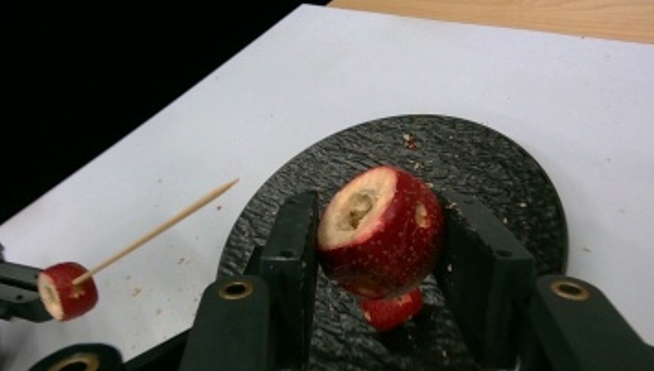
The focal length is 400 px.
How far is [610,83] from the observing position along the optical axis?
26.6 cm

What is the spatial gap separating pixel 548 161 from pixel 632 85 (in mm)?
83

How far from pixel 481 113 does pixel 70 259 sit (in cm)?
39.3

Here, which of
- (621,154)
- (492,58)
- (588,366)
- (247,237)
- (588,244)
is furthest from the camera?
(492,58)

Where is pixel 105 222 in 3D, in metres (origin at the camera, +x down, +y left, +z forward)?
(0.037, 0.222, 0.410)

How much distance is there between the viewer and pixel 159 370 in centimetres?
6.3

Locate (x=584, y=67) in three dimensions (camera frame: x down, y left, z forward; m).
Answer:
(-0.087, -0.190, 0.286)

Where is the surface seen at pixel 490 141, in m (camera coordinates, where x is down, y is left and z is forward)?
(-0.028, -0.103, 0.248)

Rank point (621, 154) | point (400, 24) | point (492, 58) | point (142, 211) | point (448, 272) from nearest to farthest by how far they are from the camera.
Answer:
point (448, 272), point (621, 154), point (492, 58), point (142, 211), point (400, 24)

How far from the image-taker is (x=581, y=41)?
0.30m

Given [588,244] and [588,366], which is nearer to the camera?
[588,366]

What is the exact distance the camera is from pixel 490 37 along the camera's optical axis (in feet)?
1.17

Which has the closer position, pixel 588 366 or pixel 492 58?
pixel 588 366

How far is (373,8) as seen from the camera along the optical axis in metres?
0.52

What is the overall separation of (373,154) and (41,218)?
1.346 ft

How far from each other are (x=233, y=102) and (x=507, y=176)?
338mm

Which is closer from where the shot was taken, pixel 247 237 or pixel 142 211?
pixel 247 237

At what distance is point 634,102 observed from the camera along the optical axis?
249mm

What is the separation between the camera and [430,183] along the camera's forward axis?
25.8cm

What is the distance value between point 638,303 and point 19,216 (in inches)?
24.17

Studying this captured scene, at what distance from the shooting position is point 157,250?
34.6 cm

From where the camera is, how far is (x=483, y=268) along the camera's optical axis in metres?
0.07

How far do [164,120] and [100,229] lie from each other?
169 millimetres
